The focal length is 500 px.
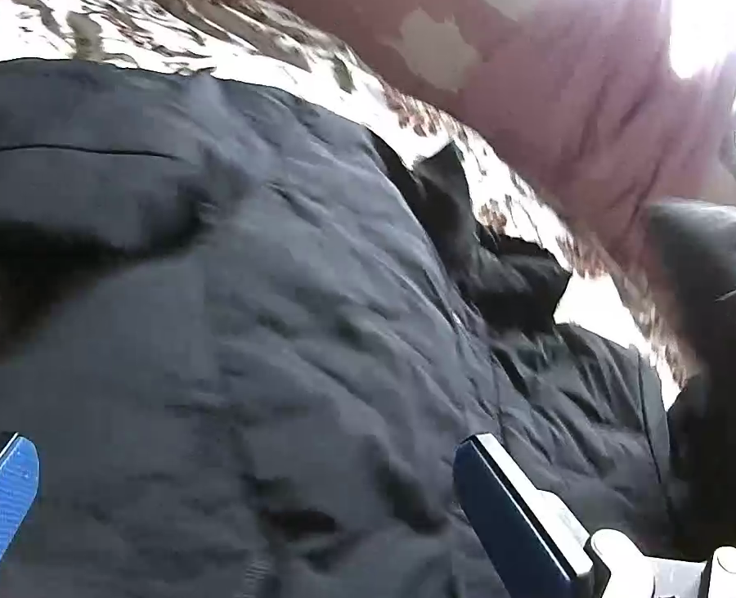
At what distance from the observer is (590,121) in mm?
1098

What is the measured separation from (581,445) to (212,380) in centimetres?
32.5

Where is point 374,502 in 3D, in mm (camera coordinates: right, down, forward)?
(6, 86, 205)

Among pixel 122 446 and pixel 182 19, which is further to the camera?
pixel 182 19

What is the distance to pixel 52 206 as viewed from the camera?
147 millimetres

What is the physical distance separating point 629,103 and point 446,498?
46.11 inches

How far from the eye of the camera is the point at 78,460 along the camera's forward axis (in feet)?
0.424

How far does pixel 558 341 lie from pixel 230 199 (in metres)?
0.365

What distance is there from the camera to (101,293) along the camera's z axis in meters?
0.161

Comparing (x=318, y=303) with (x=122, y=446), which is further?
(x=318, y=303)

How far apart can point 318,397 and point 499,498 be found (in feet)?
0.420

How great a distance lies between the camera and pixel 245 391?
0.621 feet

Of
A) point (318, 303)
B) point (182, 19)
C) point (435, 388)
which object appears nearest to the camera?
point (318, 303)

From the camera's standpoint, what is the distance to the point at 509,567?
0.088 meters

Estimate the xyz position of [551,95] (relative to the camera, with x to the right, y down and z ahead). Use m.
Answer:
(0.463, -0.472, 1.092)

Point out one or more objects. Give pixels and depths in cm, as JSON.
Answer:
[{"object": "dark padded jacket", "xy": [222, 297], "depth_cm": 20.4}]

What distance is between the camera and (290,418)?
19.7 cm

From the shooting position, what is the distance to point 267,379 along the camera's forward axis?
200 mm
